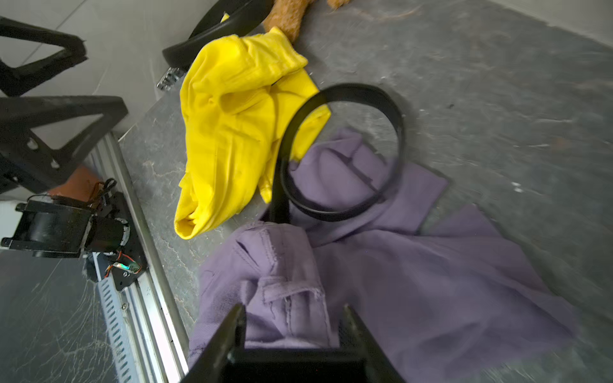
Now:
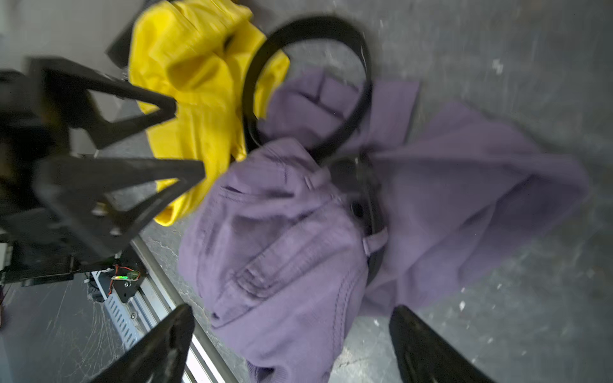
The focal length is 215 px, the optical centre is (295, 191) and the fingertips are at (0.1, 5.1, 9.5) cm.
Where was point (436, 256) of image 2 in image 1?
[429, 348]
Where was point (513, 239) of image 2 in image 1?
[500, 351]
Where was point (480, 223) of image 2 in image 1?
[476, 330]
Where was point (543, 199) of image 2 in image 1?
[535, 325]
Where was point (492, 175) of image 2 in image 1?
[496, 291]
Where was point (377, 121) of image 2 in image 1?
[401, 199]
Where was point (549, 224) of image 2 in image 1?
[535, 350]
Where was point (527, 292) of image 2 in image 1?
out of view
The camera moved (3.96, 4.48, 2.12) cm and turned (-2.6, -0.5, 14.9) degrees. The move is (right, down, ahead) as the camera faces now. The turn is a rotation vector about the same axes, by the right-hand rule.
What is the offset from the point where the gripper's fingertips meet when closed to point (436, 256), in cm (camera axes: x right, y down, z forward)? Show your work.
Same point in image 1: (429, 348)
Lens distortion: small, but non-square pixels can throw off triangulation
Depth by eye ≈ 21.7 cm
Right of the camera ≈ 14.3 cm
Down from the camera ≈ 6.1 cm
From the fingertips = (right, down, depth) - fingertips = (14.3, 6.1, 21.7) - (0.1, 5.1, 9.5) = (14.2, 1.0, 12.2) cm
Would the fingertips close on that exact spot? no
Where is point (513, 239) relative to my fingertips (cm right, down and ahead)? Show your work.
Same point in image 1: (500, 351)
Lens distortion: small, but non-square pixels can throw off triangulation
Depth by eye ≈ 19.5 cm
Right of the camera ≈ 19.8 cm
Down from the camera ≈ 4.1 cm
From the fingertips = (right, down, depth) - fingertips = (19.8, 4.1, 19.5) - (0.1, 5.1, 9.5) = (19.7, -1.0, 10.0) cm
Would the fingertips close on that exact spot? no
